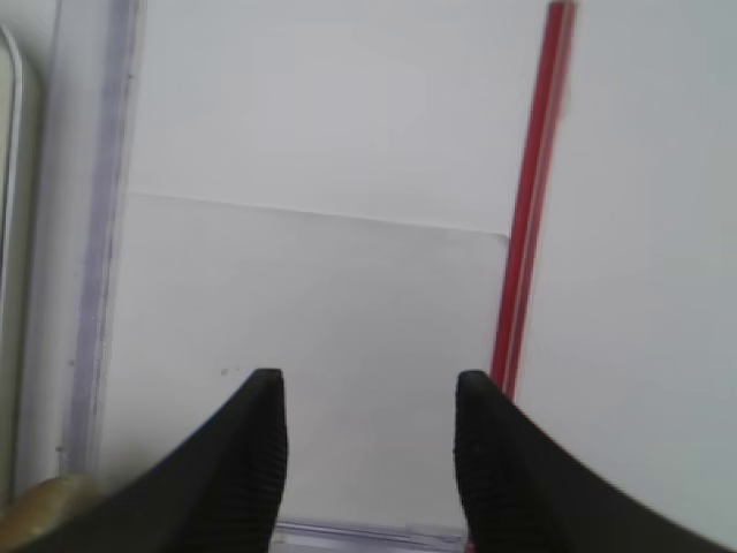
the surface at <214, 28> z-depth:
21.4 cm
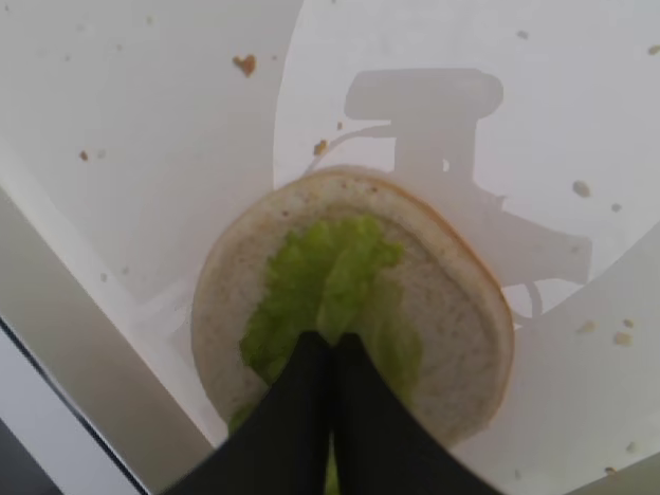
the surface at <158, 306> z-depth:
16.7 cm
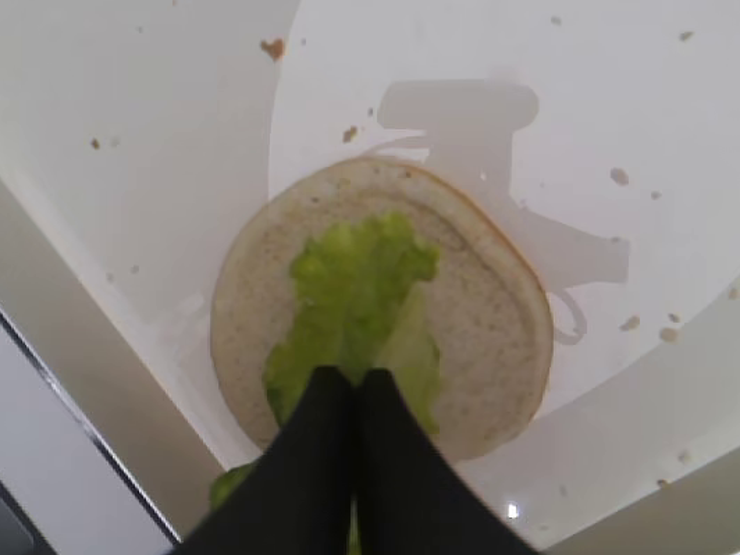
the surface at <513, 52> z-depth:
16.9 cm
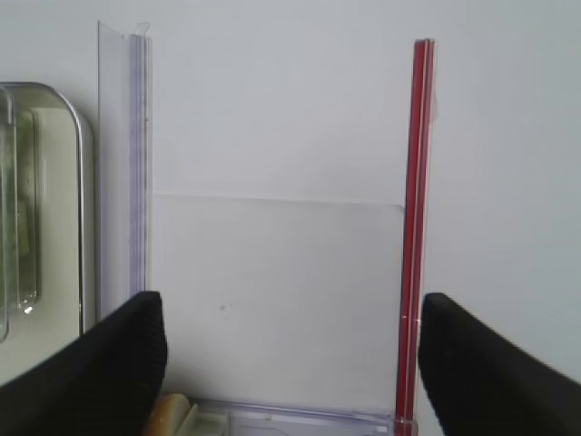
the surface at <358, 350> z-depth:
26.2 cm
